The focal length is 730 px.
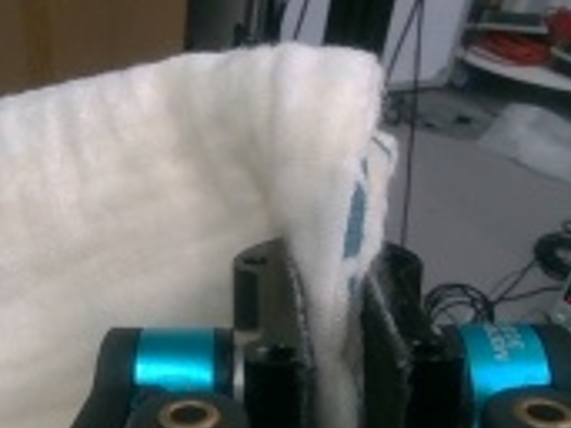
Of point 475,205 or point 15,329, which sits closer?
point 15,329

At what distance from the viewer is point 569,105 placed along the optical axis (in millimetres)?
2665

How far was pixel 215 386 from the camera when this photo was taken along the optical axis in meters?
0.08

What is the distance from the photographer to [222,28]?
84.51 inches

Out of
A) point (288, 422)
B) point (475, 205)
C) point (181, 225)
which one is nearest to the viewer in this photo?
point (288, 422)

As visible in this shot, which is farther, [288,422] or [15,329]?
[15,329]

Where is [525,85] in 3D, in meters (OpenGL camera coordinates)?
(0.875, 0.464, -2.753)

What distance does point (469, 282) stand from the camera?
5.634 ft

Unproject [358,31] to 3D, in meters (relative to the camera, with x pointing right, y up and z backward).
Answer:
(0.115, 0.289, -1.200)

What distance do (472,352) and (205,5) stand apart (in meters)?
2.22

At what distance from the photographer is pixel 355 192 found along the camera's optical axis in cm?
11.1

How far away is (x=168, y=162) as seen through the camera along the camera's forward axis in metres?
0.15

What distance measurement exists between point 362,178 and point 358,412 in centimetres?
3.7

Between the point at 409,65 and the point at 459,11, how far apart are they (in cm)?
20.5

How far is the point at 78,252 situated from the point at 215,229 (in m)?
0.03

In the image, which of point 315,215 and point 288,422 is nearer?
point 288,422

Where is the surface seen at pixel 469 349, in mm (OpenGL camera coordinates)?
(21, -16, -84)

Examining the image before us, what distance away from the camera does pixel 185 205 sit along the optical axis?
0.15 metres

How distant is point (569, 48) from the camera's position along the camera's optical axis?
2.63 metres

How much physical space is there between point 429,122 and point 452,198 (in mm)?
465

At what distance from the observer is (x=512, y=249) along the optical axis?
6.120 feet

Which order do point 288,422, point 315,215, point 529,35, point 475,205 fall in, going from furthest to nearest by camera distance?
point 529,35 > point 475,205 > point 315,215 > point 288,422
